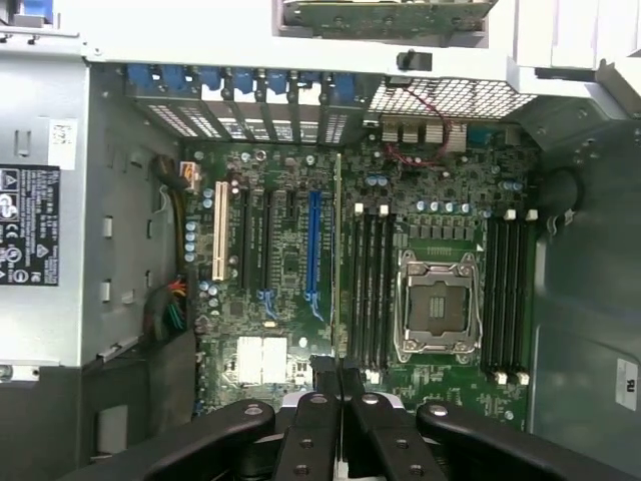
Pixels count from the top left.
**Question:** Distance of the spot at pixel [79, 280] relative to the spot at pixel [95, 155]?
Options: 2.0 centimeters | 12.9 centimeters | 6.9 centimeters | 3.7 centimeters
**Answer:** 6.9 centimeters

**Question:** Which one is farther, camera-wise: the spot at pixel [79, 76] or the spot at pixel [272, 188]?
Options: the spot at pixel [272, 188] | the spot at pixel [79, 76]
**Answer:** the spot at pixel [272, 188]

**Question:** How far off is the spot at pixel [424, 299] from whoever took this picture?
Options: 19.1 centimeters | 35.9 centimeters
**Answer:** 35.9 centimeters

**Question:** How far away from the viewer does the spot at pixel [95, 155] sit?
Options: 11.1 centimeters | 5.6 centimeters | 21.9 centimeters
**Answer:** 21.9 centimeters

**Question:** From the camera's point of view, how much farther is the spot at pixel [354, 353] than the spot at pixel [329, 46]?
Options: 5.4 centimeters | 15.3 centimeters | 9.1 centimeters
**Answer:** 15.3 centimeters

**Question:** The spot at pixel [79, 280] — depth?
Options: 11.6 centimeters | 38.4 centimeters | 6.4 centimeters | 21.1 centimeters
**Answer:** 21.1 centimeters

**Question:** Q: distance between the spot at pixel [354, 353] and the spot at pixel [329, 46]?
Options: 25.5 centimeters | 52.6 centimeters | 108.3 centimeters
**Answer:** 25.5 centimeters

